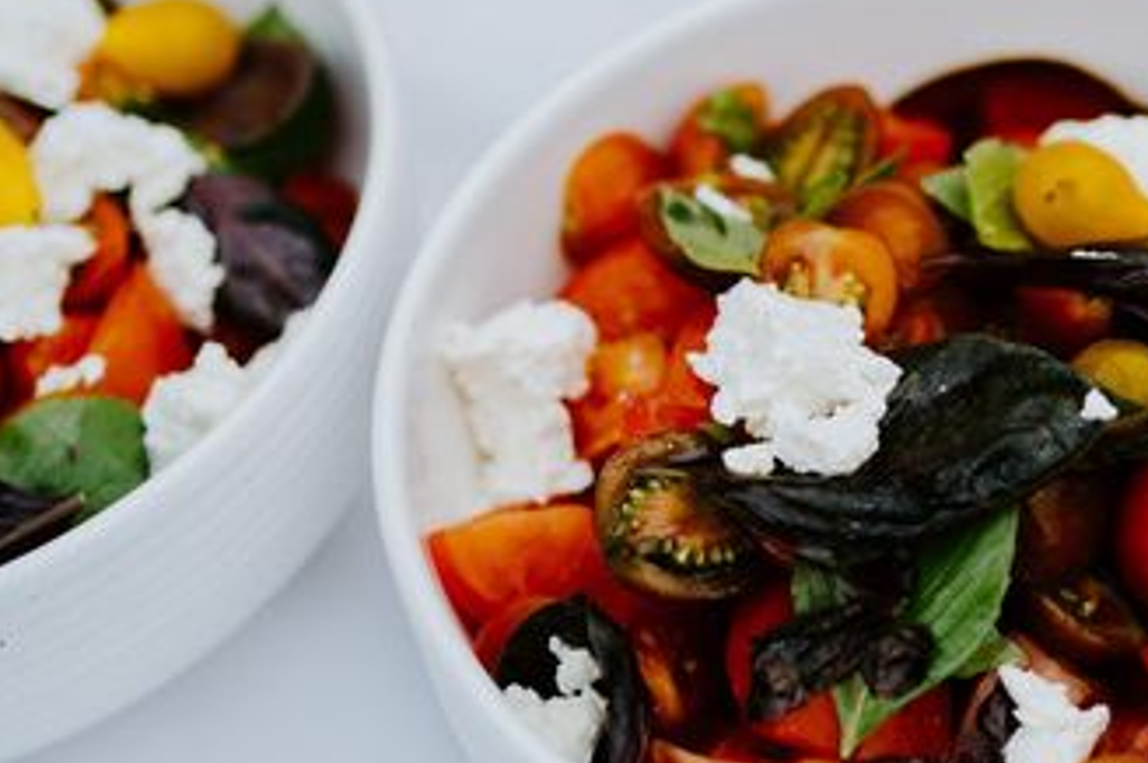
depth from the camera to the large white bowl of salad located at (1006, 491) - 0.541 m
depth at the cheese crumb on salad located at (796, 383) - 0.557 m
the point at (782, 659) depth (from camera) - 0.538 m
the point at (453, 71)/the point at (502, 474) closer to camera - the point at (502, 474)
